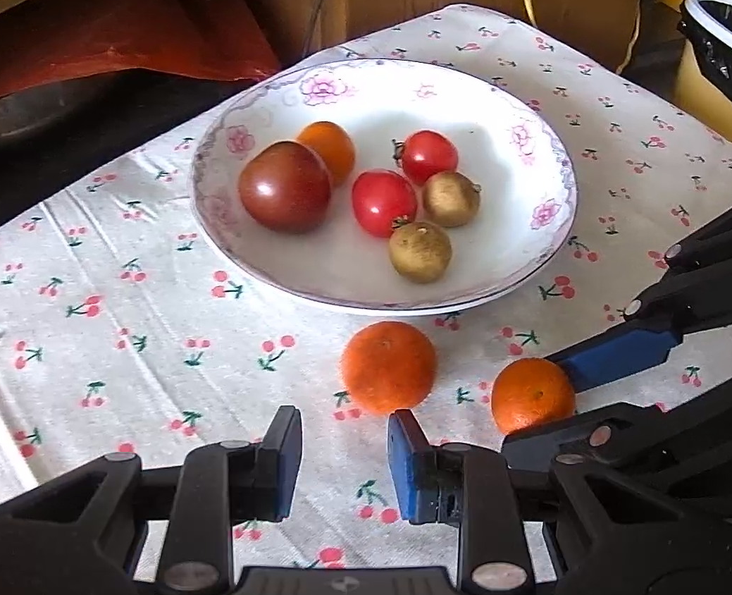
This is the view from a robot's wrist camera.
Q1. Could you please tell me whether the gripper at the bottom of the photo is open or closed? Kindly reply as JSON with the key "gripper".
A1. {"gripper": "open"}

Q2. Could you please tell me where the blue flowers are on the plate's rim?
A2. The flowers on the plate are actually pink, not blue.

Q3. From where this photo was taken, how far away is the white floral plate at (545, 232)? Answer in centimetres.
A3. 21.5

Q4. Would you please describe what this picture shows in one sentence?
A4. Robot grippers are reaching over a cherry-patterned tablecloth, where a floral plate holds several small round fruits or vegetables and two orange citrus fruits are outside the plate.

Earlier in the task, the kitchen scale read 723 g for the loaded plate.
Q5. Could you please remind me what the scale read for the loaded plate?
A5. It read 723 g.

